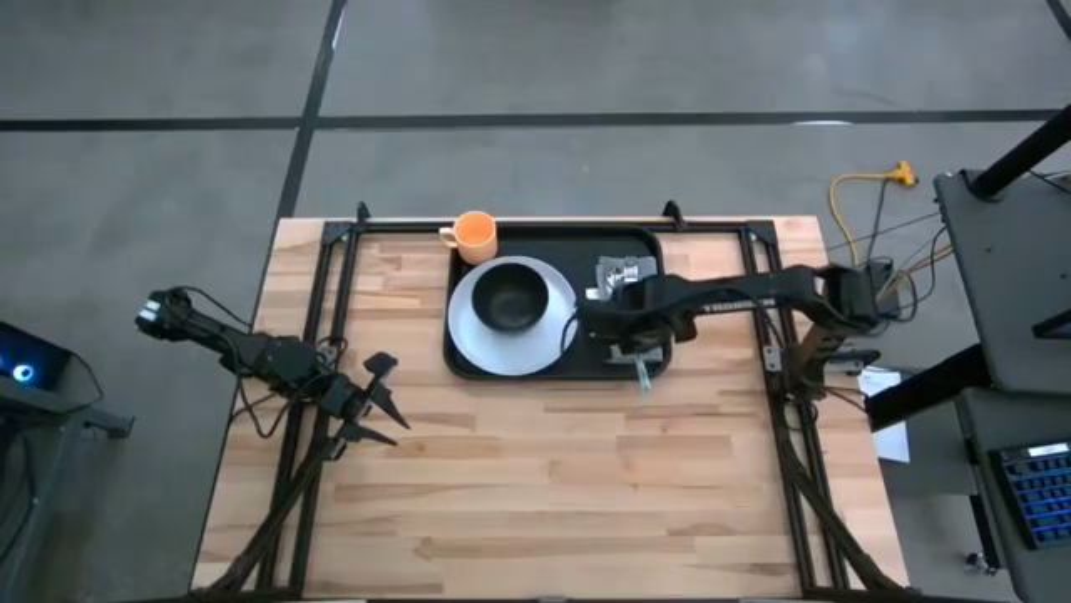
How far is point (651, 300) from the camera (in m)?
0.730
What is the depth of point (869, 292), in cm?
67.9
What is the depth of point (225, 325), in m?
0.860
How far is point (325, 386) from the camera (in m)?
0.833
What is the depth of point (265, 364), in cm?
83.8
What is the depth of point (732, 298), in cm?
69.4
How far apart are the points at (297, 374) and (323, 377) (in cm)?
7.7
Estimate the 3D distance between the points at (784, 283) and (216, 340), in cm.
84.6
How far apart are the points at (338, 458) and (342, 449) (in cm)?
1.4
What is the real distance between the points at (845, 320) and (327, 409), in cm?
70.9
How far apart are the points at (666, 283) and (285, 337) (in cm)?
60.1
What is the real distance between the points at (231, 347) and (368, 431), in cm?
26.0
